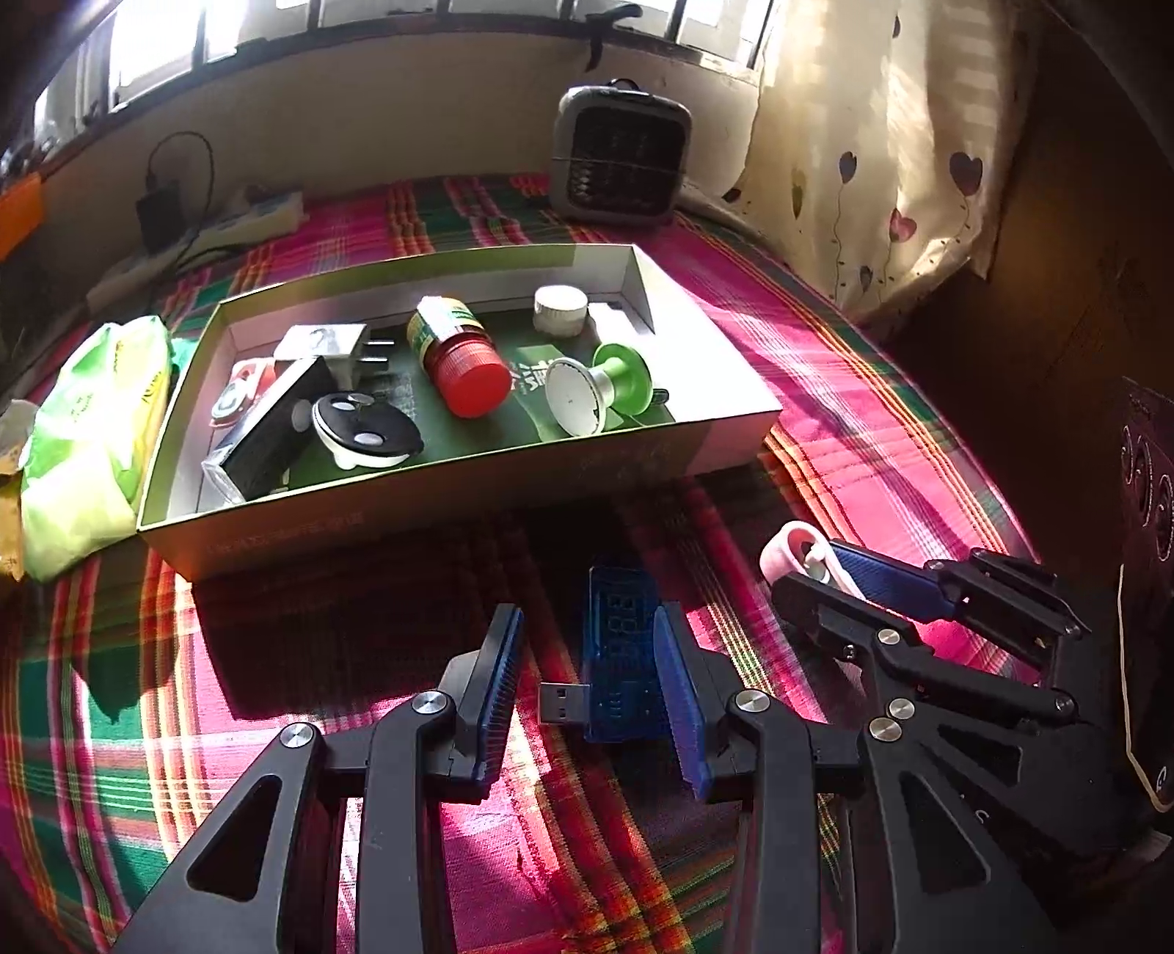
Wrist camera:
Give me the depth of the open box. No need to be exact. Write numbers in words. One hundred thirty-nine millimetres
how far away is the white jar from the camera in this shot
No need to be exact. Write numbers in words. Two hundred eleven millimetres
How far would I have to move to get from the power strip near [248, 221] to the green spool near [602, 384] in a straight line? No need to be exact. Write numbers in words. Three hundred ninety-one millimetres
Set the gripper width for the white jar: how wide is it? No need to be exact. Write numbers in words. Twenty-seven millimetres
